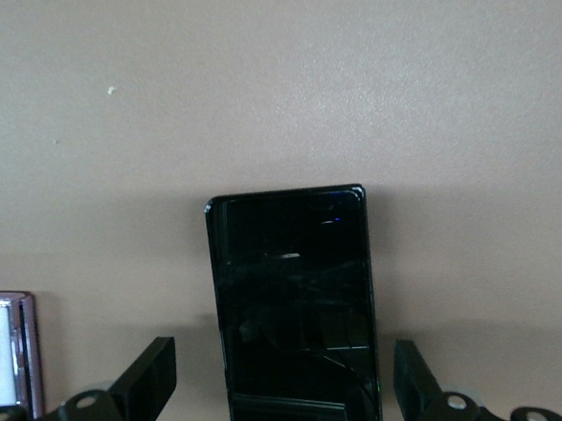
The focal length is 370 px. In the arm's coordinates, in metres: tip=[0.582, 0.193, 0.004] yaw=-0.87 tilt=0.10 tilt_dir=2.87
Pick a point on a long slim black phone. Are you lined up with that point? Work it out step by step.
Long slim black phone: pixel (292, 308)
Going straight down, the gripper lands at: (286, 347)
Offset right in the picture ≈ 0.003 m
Offset up in the picture ≈ 0.018 m
Picture right, in the arm's axes = (cos(yaw), sin(yaw)) = (cos(-0.87), sin(-0.87)) = (0.645, -0.764)
Picture up, in the arm's axes = (-sin(yaw), cos(yaw)) = (0.764, 0.645)
Move = offset right * picture right + offset up * picture up = 0.003 * (0.645, -0.764) + 0.018 * (0.764, 0.645) = (0.016, 0.009) m
Target = tip + move = (0.582, 0.193) + (0.016, 0.009) = (0.598, 0.202) m
Distance to move = sqrt(0.016^2 + 0.009^2) = 0.018 m
Lined up (within 0.02 m)? 0.018 < 0.02, so yes
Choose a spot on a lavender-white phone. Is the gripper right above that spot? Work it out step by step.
Lavender-white phone: pixel (19, 351)
Going straight down, the gripper lands at: (286, 347)
Offset right in the picture ≈ -0.129 m
Offset up in the picture ≈ -0.007 m
Picture right, in the arm's axes = (cos(yaw), sin(yaw)) = (cos(-0.87), sin(-0.87)) = (0.645, -0.764)
Picture up, in the arm's axes = (-sin(yaw), cos(yaw)) = (0.764, 0.645)
Move = offset right * picture right + offset up * picture up = -0.129 * (0.645, -0.764) + (-0.007) * (0.764, 0.645) = (-0.089, 0.094) m
Target = tip + move = (0.582, 0.193) + (-0.089, 0.094) = (0.493, 0.287) m
Distance to move = sqrt((-0.089)^2 + 0.094^2) = 0.129 m
Lined up (within 0.02 m)? 0.129 >= 0.02, so no
